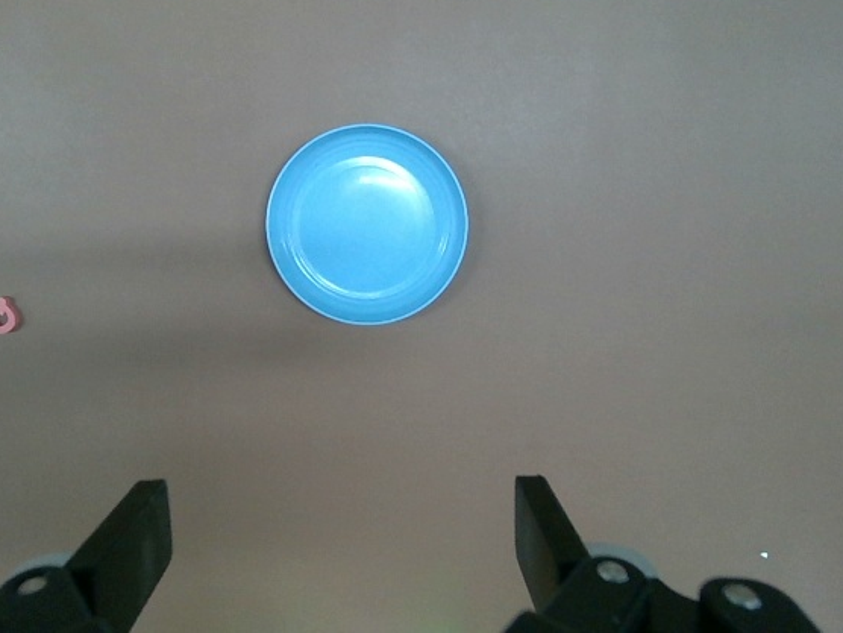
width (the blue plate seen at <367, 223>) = 7.9in.
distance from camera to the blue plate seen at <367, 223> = 23.4in.
